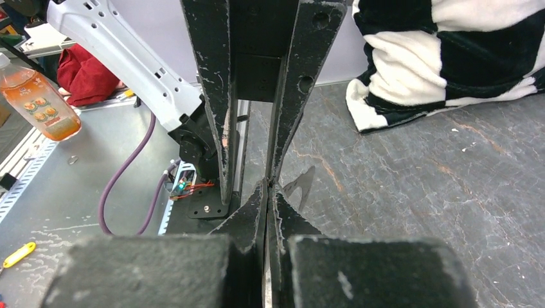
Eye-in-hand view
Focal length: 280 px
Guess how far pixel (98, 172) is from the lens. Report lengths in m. approximately 0.569 metres
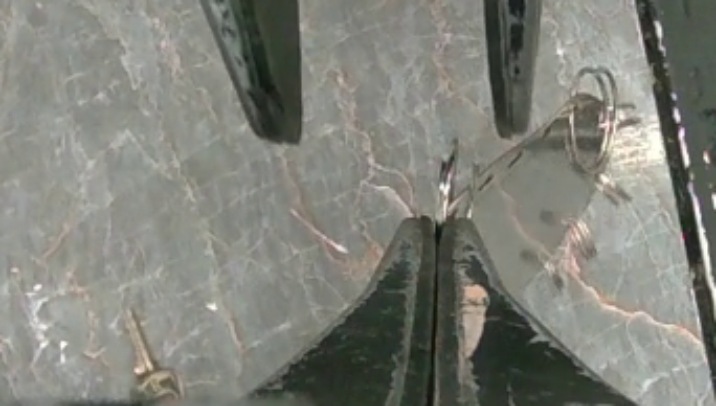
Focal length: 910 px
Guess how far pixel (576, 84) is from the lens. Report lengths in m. approximately 0.398 metres
